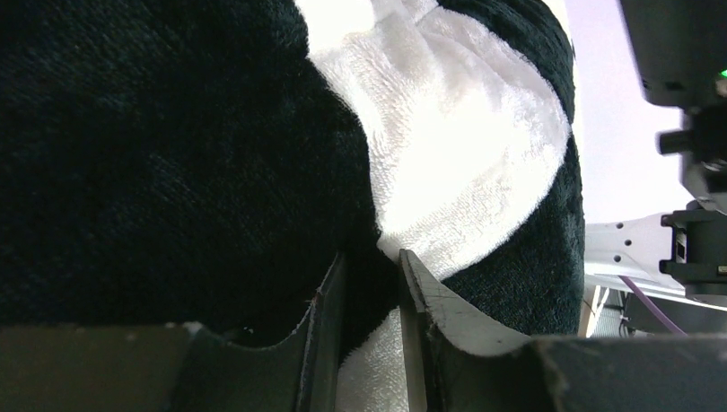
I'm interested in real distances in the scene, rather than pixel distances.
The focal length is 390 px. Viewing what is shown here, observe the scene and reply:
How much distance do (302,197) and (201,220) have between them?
2.8 centimetres

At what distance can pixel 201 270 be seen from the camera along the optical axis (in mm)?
94

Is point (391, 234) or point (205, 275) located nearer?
point (205, 275)

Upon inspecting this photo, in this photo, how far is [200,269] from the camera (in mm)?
94

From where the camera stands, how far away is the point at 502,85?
0.188 m

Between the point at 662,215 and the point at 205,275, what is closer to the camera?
the point at 205,275

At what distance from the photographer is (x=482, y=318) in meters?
0.083

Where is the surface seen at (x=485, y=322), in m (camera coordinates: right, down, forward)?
(0.025, 0.024, 0.080)

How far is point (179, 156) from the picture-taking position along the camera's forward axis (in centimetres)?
9.3

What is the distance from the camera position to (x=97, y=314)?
83mm

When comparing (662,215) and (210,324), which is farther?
(662,215)

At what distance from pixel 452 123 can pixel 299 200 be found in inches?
2.98

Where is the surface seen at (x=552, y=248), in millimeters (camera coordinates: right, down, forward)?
(95, 21, 193)

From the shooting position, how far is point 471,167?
0.159 m

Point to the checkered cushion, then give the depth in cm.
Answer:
[459,128], 15.6 cm

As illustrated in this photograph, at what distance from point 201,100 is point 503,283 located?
137mm

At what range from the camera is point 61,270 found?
7.8 cm

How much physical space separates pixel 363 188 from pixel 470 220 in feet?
0.178
